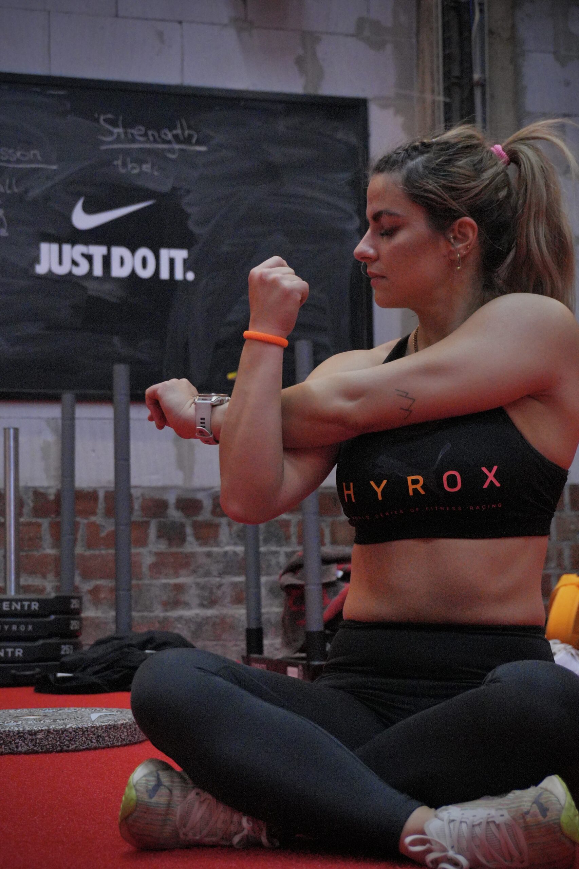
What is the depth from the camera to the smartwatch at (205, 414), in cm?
208.0
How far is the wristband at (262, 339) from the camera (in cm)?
197.0
